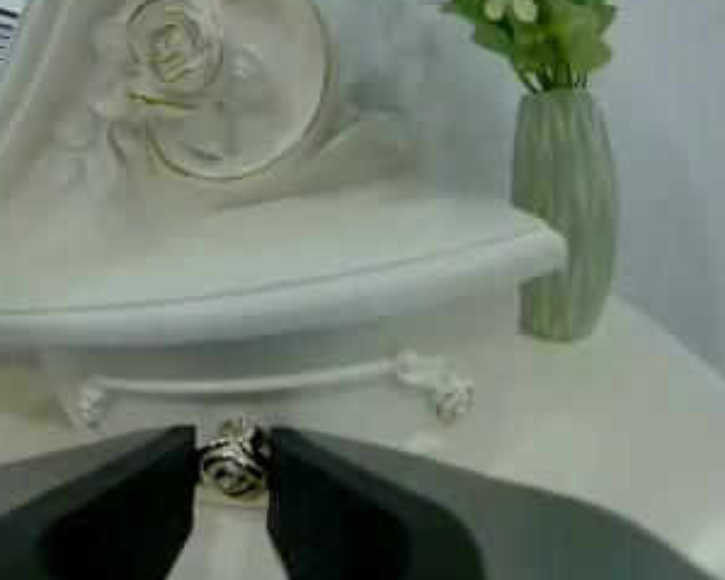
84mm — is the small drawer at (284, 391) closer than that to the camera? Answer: No.
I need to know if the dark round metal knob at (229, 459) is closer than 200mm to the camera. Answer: Yes.
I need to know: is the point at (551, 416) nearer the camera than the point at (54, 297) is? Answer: No.
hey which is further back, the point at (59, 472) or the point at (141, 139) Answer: The point at (141, 139).
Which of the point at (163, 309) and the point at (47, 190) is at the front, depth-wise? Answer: The point at (163, 309).
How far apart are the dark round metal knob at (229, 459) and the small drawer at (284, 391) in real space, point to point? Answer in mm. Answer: 27mm.
